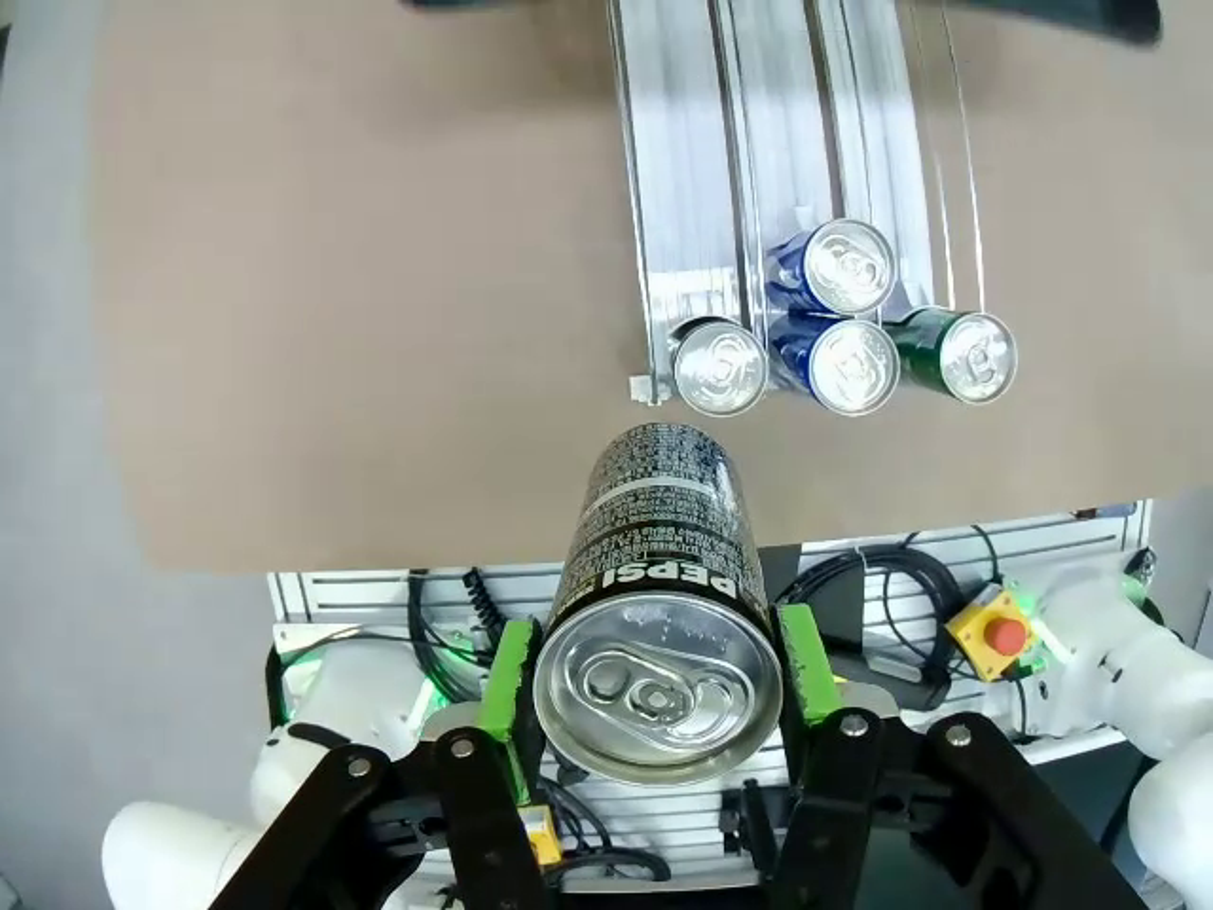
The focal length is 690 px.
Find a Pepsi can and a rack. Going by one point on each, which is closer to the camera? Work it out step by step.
Pepsi can: pixel (654, 615), depth ≈ 12.7 cm
Rack: pixel (759, 171), depth ≈ 45.2 cm
Compare the depths: 12.7 < 45.2
Answer: Pepsi can
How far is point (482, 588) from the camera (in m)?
0.684
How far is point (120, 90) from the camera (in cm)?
45.0
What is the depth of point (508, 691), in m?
0.124
